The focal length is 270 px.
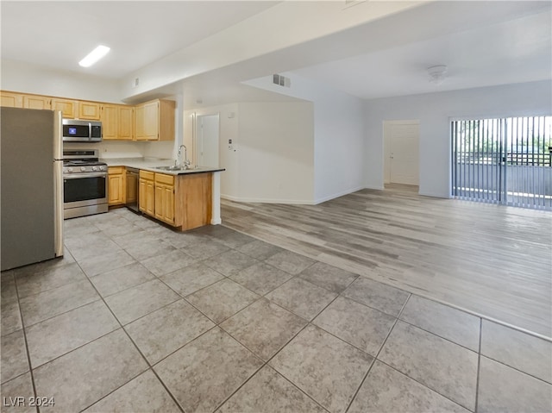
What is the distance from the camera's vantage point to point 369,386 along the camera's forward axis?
1.52 metres

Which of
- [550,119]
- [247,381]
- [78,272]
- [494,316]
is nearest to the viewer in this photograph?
[247,381]

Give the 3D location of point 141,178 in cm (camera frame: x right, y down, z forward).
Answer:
(-251, -53, 509)

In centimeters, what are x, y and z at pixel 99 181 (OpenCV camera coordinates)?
(-330, -47, 514)

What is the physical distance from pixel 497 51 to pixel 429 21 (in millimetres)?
3030

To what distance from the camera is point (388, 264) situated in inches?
124

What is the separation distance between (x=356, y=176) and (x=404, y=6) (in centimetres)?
655

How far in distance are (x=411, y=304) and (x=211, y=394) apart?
174cm

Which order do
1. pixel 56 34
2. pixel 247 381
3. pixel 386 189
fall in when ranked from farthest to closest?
pixel 386 189 → pixel 56 34 → pixel 247 381

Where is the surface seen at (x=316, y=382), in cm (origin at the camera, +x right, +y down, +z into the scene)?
(23, 99, 154)

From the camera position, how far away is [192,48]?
3.83 meters

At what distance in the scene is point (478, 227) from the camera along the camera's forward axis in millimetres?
4590

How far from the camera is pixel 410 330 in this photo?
1.99 meters

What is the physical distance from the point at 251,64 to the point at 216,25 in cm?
59

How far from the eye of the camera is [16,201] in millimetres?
2879

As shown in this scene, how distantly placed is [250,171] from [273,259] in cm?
381

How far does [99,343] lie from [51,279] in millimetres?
1372

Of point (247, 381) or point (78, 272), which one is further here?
point (78, 272)

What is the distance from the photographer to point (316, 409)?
54.4 inches

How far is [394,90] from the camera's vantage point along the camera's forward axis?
7.04 m

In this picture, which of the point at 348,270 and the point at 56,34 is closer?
the point at 348,270

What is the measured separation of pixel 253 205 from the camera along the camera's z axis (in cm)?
630
